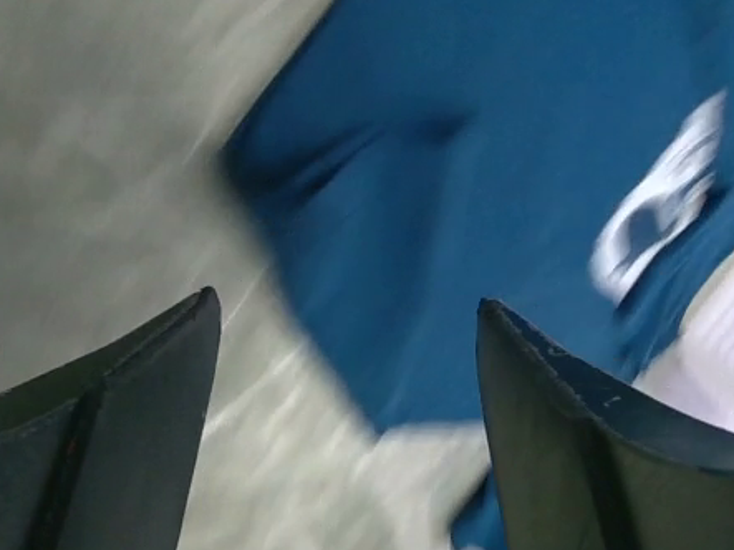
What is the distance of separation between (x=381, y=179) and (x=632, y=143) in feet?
0.591

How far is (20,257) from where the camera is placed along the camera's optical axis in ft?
0.470

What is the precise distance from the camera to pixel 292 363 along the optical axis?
0.241 meters

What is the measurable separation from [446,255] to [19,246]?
0.165m

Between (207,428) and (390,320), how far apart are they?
0.268 ft

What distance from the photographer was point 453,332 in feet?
1.025

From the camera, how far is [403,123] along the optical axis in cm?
19.7

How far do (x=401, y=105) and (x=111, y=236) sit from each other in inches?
3.55

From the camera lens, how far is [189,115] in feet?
0.491

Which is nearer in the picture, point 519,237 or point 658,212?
point 519,237

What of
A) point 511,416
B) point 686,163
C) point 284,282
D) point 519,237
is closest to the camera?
point 511,416

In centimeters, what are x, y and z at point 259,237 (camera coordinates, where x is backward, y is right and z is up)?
(-19.0, -3.1, 1.1)

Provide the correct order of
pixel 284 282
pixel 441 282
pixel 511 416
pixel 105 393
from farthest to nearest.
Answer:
pixel 441 282, pixel 284 282, pixel 511 416, pixel 105 393

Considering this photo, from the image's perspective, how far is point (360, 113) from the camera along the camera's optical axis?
18.1 cm

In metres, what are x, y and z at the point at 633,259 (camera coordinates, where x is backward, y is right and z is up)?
(-0.441, 0.182, 0.011)

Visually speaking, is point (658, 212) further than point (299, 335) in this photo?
Yes

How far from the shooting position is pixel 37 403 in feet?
0.277

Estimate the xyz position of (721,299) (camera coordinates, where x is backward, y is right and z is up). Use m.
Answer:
(-0.697, 0.384, -0.026)

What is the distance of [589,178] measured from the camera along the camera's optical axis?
316 millimetres

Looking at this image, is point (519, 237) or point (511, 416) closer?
point (511, 416)

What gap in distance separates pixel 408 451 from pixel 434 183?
0.643ft

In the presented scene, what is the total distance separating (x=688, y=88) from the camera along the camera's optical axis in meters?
0.332

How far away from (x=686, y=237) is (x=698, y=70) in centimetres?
18.5
